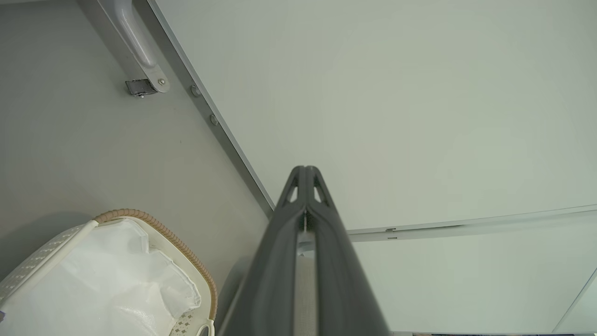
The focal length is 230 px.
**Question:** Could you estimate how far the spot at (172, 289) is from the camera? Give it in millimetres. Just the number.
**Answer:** 432

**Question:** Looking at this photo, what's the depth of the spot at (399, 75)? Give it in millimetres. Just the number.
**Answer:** 521

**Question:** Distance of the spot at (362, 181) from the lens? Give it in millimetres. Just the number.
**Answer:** 733

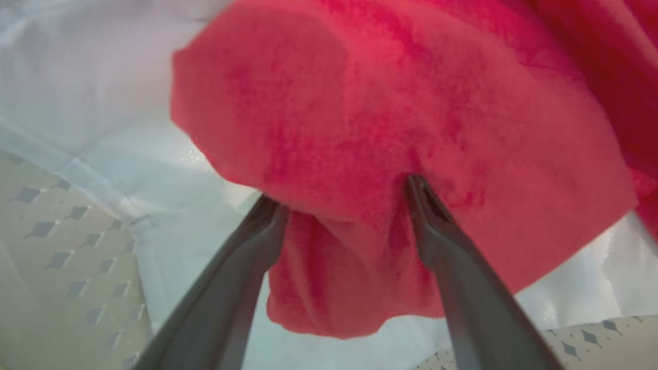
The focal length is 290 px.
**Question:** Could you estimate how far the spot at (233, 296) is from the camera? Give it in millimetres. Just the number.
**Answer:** 66

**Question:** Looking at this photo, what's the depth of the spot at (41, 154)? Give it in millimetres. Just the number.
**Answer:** 95

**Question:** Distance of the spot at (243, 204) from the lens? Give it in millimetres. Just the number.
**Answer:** 151

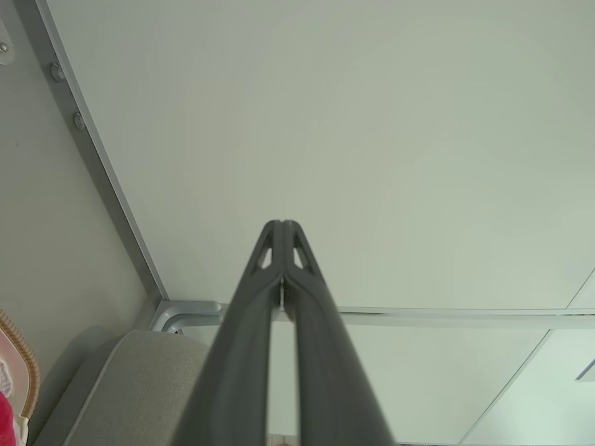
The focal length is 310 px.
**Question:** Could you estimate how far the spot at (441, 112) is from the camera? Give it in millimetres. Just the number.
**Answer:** 525

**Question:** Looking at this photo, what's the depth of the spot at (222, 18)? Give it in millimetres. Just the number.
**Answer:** 458

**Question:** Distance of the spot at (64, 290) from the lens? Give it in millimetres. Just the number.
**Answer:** 591

